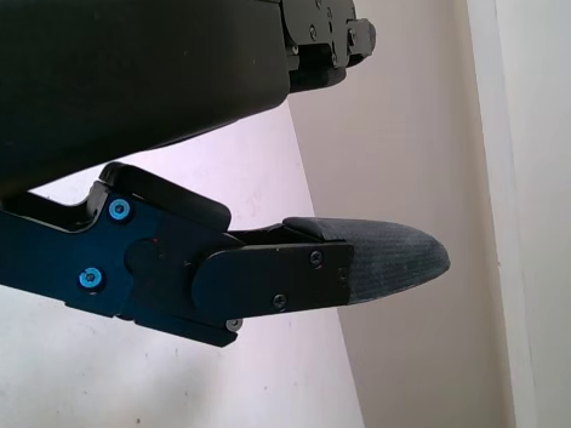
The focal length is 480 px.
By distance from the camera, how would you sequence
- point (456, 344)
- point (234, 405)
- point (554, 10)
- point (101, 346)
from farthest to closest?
1. point (456, 344)
2. point (554, 10)
3. point (234, 405)
4. point (101, 346)

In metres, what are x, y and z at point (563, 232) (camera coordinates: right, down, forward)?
(0.333, 0.022, 0.596)

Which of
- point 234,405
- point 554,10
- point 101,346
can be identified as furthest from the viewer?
point 554,10

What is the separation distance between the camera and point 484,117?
554 mm

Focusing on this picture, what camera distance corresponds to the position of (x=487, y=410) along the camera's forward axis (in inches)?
28.01

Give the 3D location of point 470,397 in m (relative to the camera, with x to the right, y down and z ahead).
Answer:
(0.266, 0.264, 0.708)

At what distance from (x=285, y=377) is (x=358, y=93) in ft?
1.11

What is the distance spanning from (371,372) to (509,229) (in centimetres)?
29.1

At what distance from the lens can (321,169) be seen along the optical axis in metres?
0.63

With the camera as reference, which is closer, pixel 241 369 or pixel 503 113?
pixel 241 369

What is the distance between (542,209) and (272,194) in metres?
0.33

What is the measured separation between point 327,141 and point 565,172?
0.905ft

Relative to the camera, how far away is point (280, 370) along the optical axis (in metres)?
0.48

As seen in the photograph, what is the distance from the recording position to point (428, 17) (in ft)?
1.76

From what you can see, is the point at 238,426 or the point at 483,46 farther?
the point at 483,46

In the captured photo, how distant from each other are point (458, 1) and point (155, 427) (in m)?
0.51

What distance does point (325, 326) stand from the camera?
2.114 ft

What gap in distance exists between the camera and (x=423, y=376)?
711mm

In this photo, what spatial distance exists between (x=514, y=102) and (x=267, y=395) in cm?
41.8

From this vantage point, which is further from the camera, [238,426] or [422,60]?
[422,60]

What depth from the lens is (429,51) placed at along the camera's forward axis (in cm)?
55.0

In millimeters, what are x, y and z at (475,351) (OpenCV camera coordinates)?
(262, 189, 679)

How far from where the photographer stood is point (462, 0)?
1.708 ft
